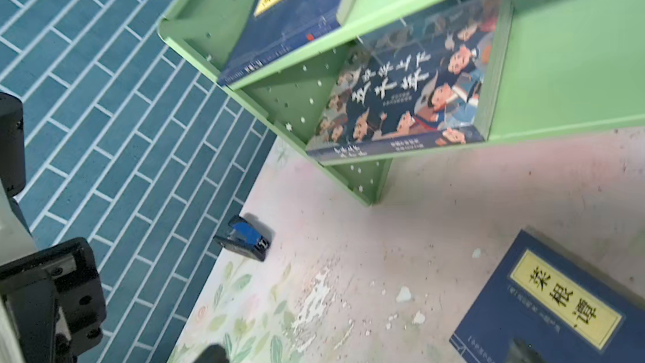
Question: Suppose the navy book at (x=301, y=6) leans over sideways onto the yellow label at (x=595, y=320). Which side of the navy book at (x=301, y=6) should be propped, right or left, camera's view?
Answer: Right

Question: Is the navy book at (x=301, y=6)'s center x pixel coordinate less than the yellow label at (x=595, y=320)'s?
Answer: Yes

